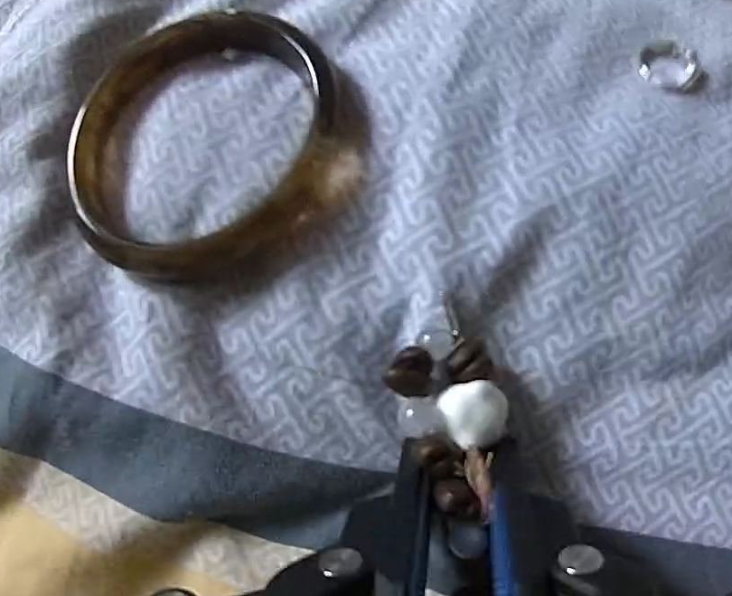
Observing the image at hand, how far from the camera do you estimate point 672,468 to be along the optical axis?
111mm

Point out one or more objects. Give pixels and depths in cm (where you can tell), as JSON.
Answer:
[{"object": "bed", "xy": [559, 205], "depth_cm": 12.5}, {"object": "beaded bracelet", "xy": [455, 402]}]

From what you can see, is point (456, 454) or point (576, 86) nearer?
point (456, 454)

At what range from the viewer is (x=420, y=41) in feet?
0.457

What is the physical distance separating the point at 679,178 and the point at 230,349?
0.391ft

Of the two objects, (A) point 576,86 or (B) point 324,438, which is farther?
(A) point 576,86

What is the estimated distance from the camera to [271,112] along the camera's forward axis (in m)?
0.134

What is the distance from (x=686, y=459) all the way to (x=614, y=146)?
0.081 m

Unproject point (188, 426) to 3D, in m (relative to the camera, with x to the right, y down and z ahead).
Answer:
(-0.040, 0.028, 0.116)

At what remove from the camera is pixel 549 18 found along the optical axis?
0.464 feet

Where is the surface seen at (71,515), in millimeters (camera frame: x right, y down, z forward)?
(-73, 50, 113)

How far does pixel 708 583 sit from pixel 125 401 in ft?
0.479

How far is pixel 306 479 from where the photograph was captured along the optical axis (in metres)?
0.113

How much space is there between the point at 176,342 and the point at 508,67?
108 mm

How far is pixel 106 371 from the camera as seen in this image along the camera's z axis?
12.0 cm

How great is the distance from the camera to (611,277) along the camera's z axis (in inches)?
4.76

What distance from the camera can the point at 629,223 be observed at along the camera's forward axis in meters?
0.124
